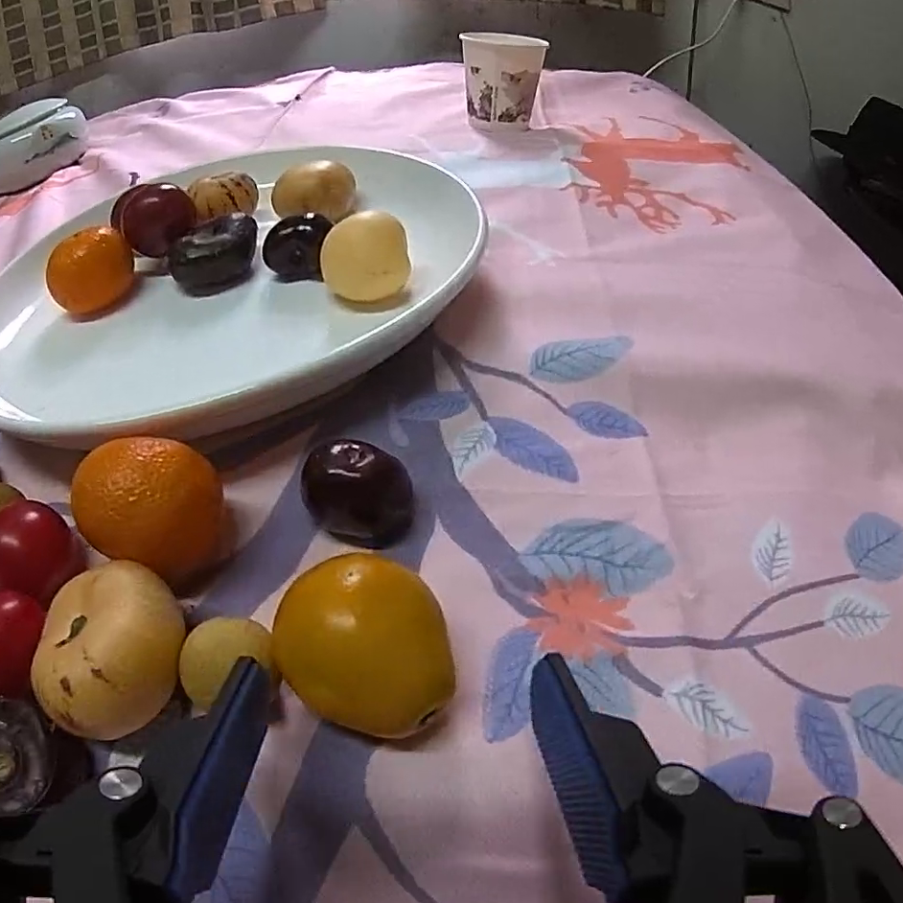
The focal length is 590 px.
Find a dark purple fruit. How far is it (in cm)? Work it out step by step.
Position in the image: (358, 496)
Edges: (301, 478), (414, 506)
Apparent size = sqrt((414 - 301)^2 + (506 - 478)^2) = 116 px
True size: about 3.2 cm
Distance = focal length * true size / apparent size = 590 * 3.2 / 116 = 16.3 cm
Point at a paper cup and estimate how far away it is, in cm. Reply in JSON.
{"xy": [502, 67], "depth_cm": 35.5}
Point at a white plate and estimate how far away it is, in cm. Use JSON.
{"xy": [177, 366], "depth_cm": 22.1}
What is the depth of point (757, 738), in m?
0.119
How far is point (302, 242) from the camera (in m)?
0.236
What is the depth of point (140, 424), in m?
0.159
